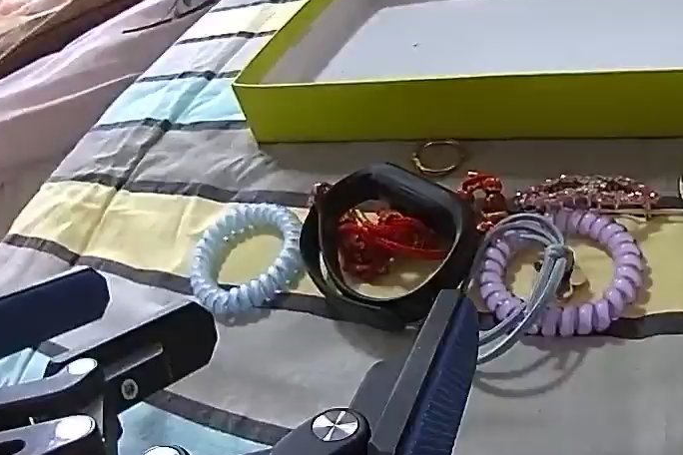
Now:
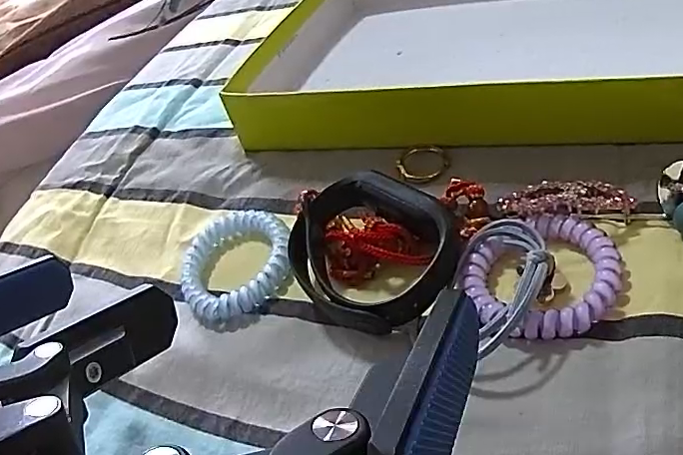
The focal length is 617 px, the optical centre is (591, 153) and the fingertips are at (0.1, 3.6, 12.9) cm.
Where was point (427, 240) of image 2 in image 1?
[443, 234]
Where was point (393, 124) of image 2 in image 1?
[410, 116]
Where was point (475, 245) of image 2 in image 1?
[492, 240]
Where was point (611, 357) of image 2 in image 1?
[631, 356]
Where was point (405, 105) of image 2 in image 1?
[423, 96]
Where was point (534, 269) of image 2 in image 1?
[553, 265]
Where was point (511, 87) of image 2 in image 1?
[531, 79]
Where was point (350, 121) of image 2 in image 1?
[366, 112]
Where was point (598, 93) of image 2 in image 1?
[620, 85]
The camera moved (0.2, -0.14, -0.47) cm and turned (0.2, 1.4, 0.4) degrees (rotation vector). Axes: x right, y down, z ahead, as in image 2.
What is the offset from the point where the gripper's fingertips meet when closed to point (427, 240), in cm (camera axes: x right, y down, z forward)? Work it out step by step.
Same point in image 1: (443, 234)
Lens distortion: small
With the camera's turn undone = (443, 234) rotated by (-0.2, -1.4, -0.4) degrees = (427, 238)
Shift in y = 238 − 240 = -2 px, too small to triangulate
Depth by eye ≈ 21.1 cm
Right of the camera ≈ -5.8 cm
Down from the camera ≈ 3.1 cm
From the fingertips = (right, down, depth) − fingertips = (-5.8, 3.1, 21.1) − (0.1, 3.6, 12.9) = (-5.9, -0.5, 8.2) cm
Between the fingers? no
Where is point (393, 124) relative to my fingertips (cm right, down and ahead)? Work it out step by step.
Same point in image 1: (410, 116)
Lens distortion: small
With the camera's turn undone = (410, 116) rotated by (-0.2, -1.4, -0.4) degrees = (393, 119)
Shift in y = 119 − 124 = -5 px, too small to triangulate
Depth by eye ≈ 25.3 cm
Right of the camera ≈ -8.4 cm
Down from the camera ≈ -1.2 cm
From the fingertips = (right, down, depth) − fingertips = (-8.4, -1.2, 25.3) − (0.1, 3.6, 12.9) = (-8.5, -4.8, 12.4) cm
Between the fingers? no
